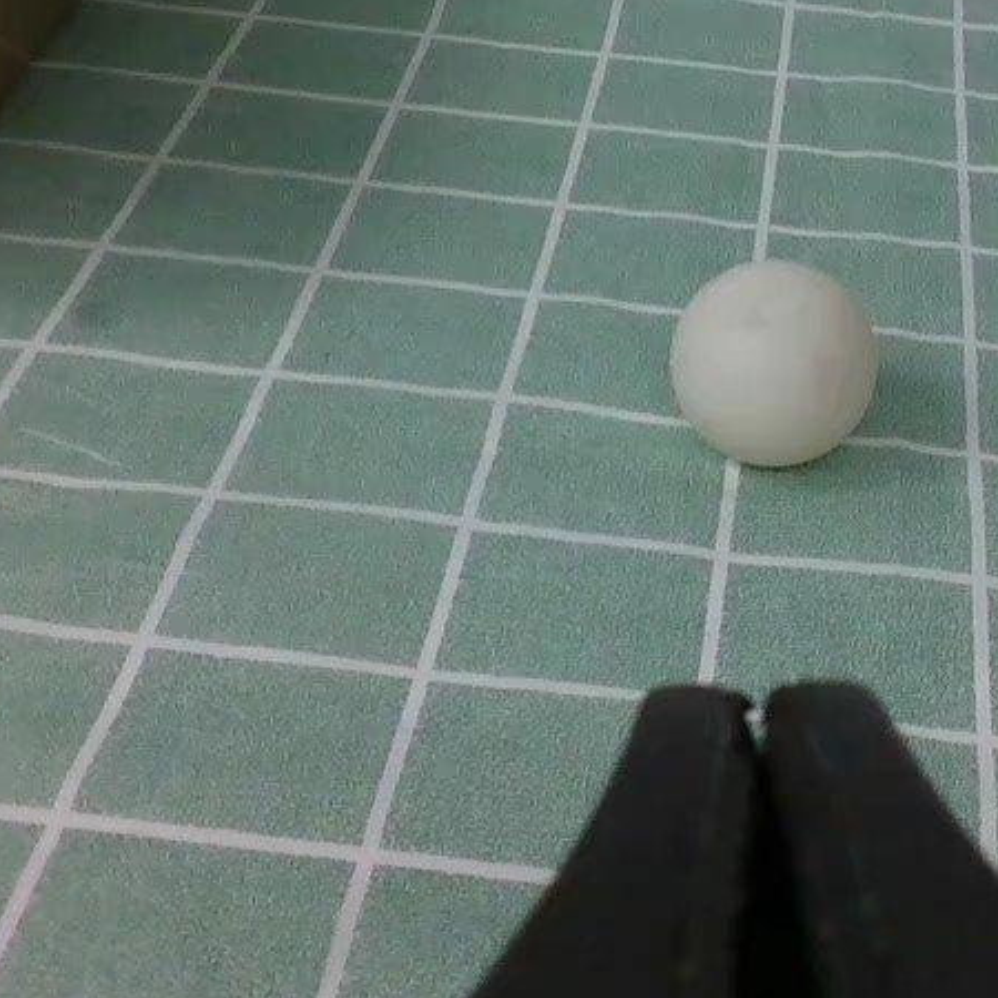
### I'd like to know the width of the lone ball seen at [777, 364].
4.1 centimetres

